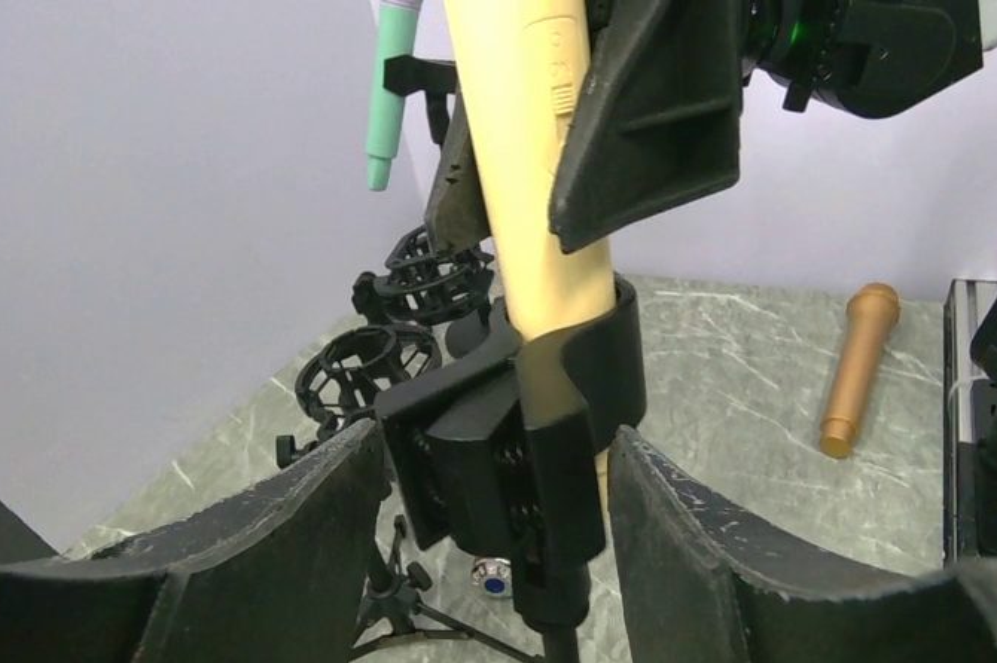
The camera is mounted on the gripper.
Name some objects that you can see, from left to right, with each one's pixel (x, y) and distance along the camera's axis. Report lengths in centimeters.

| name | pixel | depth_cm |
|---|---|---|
| mint green tube | [396, 42] | 57.3 |
| small silver round object | [493, 576] | 46.5 |
| brown wooden cylinder | [874, 309] | 63.6 |

